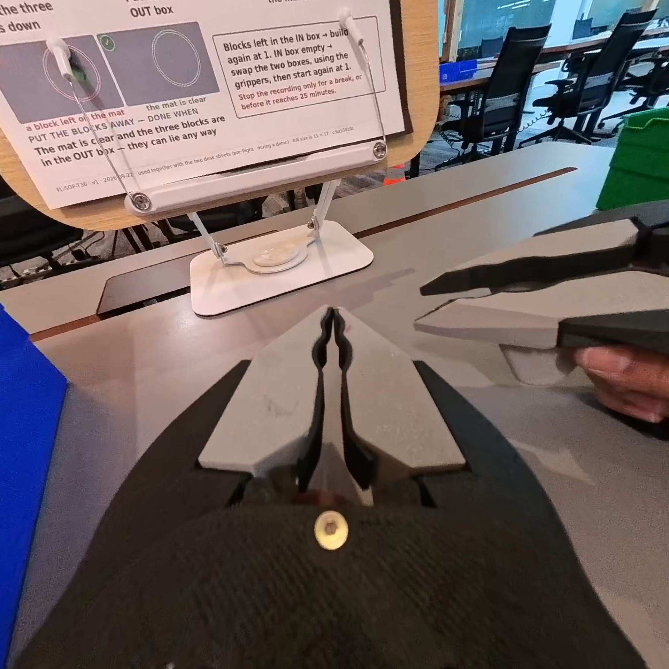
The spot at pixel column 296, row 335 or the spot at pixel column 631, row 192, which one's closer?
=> The spot at pixel column 296, row 335
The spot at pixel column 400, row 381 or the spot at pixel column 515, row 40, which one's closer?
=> The spot at pixel column 400, row 381
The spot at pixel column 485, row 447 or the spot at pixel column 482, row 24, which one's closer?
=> The spot at pixel column 485, row 447
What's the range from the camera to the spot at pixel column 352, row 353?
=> Around 10.0 centimetres
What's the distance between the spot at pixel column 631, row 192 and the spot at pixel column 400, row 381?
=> Around 45.9 centimetres
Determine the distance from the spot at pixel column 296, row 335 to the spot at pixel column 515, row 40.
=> Around 308.5 centimetres
